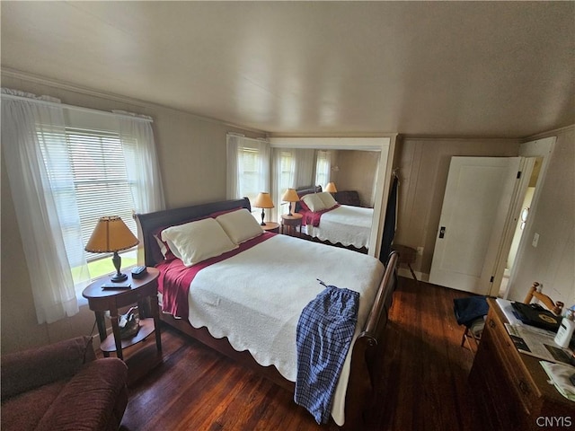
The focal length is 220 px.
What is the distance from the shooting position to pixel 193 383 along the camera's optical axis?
1758 mm

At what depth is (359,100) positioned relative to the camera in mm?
1712

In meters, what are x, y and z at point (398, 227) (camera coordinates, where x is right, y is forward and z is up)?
(1.85, 3.72, -0.20)

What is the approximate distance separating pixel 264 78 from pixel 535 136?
3.31m

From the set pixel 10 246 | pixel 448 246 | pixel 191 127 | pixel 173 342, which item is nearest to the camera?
pixel 10 246

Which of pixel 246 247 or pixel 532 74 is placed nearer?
pixel 532 74

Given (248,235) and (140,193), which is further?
(248,235)

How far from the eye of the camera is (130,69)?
53.9 inches

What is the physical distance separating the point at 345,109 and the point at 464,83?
0.94 meters

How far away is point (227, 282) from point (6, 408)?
1245 millimetres

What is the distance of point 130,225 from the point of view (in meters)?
2.25

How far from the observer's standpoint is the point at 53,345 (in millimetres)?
1332

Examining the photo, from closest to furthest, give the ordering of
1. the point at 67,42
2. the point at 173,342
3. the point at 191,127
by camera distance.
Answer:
the point at 67,42, the point at 173,342, the point at 191,127

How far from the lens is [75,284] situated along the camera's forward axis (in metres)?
1.86

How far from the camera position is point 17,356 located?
4.06 feet

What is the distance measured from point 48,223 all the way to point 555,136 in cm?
457

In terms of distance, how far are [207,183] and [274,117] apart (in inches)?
49.5

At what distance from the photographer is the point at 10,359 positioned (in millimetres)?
1210

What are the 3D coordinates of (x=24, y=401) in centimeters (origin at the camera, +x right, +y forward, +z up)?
(-133, 113, -95)

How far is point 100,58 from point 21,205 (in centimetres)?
115

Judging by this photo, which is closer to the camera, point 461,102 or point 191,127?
point 461,102

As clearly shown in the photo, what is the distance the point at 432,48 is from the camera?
919 mm

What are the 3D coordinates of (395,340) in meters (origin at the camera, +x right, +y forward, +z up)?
(1.12, 2.31, -1.30)
